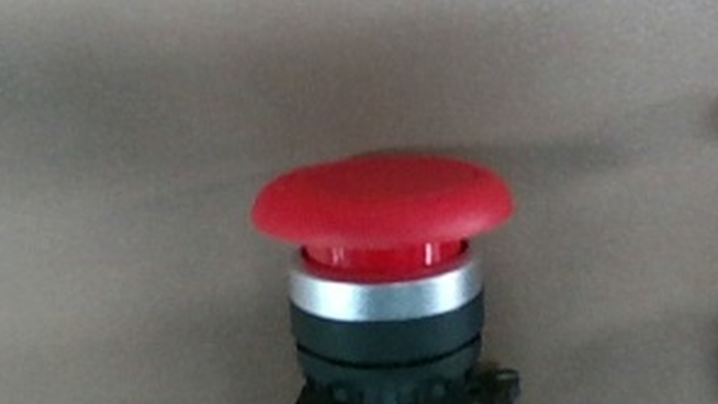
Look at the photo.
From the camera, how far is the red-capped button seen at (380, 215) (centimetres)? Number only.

13.0

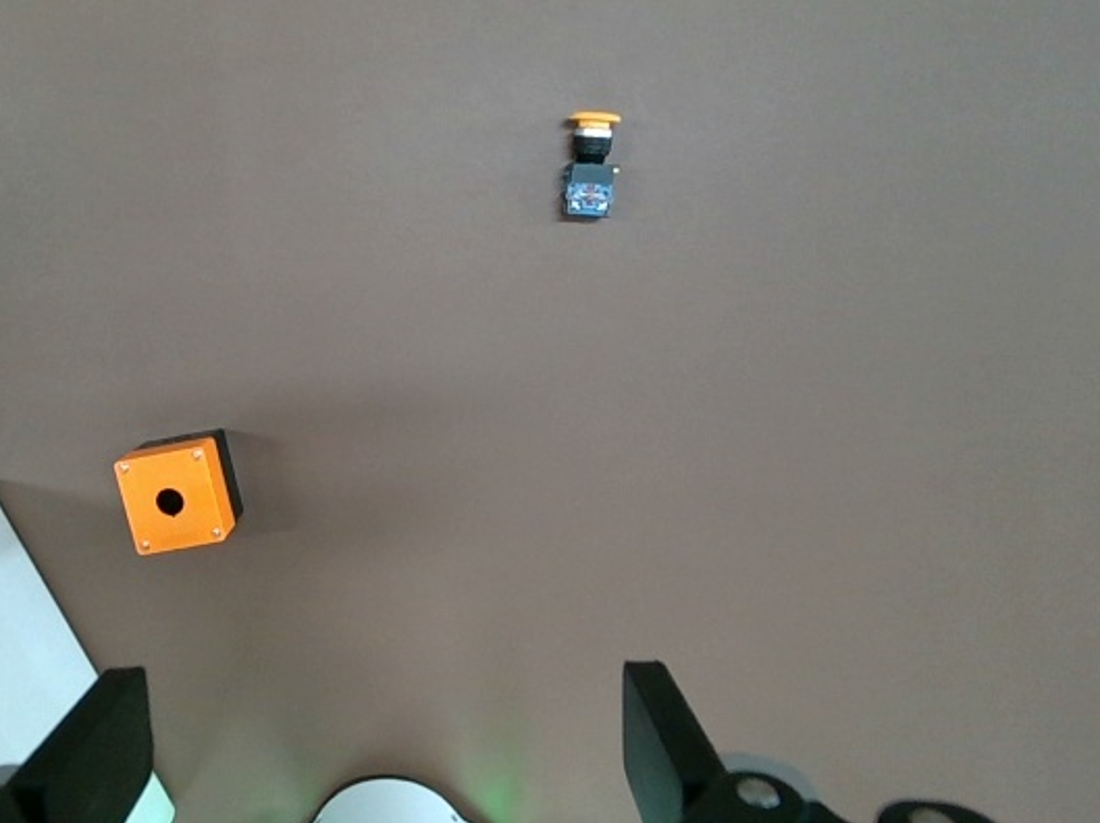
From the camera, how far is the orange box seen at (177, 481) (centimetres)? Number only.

61.8

